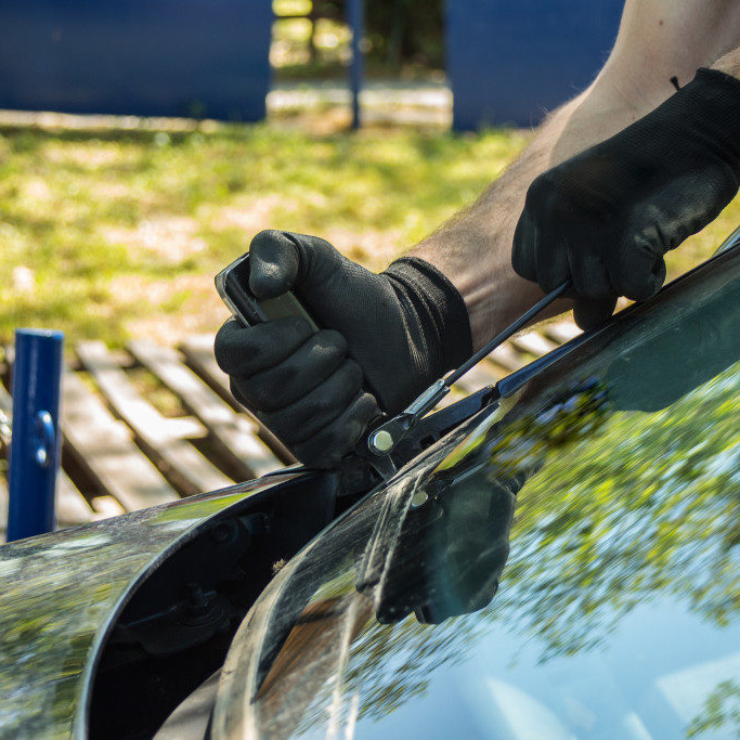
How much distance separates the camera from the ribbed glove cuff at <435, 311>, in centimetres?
114.4 cm from the camera.

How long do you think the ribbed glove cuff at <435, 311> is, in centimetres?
I make the ribbed glove cuff at <435, 311> about 8.3 cm.

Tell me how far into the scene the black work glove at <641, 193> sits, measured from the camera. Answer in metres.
Somewhere near 1.006 m.

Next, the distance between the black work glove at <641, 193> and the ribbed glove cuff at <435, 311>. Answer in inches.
Estimated: 7.9 in.

